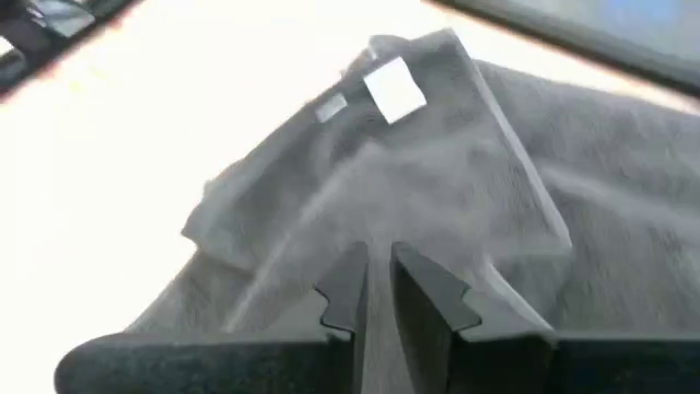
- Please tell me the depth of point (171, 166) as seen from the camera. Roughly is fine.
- Roughly 39 centimetres from the viewpoint.
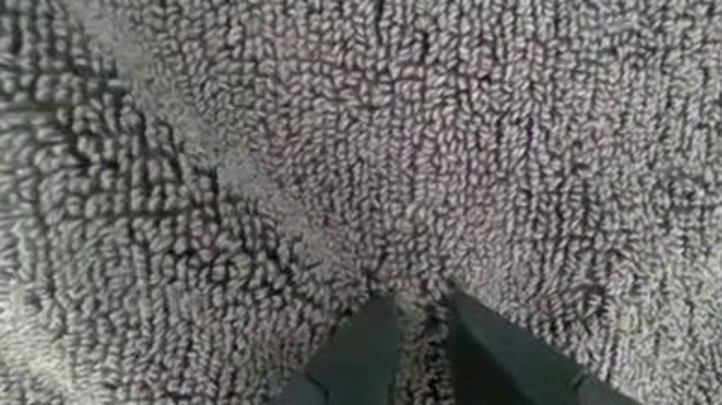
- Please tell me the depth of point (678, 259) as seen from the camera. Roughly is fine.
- Roughly 11 centimetres from the viewpoint.
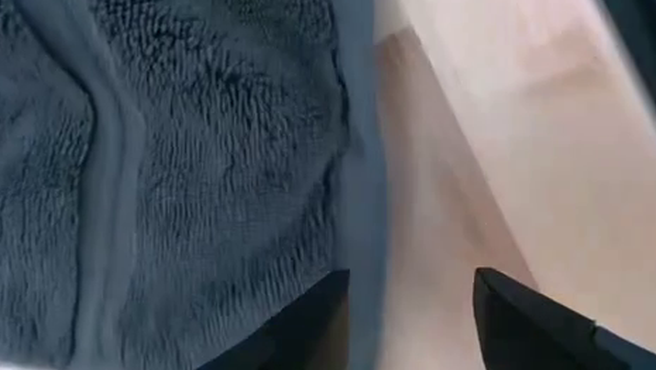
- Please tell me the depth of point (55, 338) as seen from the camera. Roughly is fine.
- Roughly 18 centimetres from the viewpoint.
